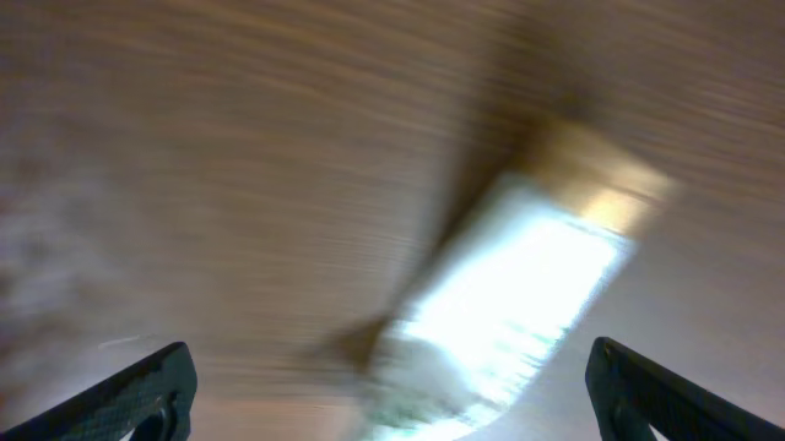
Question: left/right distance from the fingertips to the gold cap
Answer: right 7.4cm

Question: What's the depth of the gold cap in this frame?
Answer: approximately 14.1cm

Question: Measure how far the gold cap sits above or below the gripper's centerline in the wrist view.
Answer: up 2.3cm

